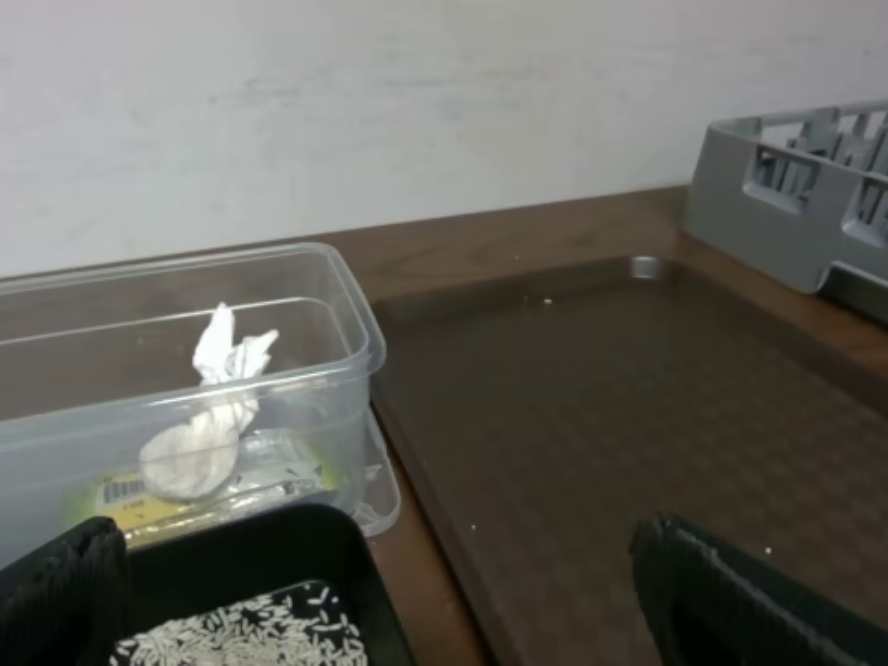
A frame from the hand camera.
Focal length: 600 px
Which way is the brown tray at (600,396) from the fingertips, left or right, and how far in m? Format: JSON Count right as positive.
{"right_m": 0.139}

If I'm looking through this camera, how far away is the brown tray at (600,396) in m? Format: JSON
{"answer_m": 0.374}

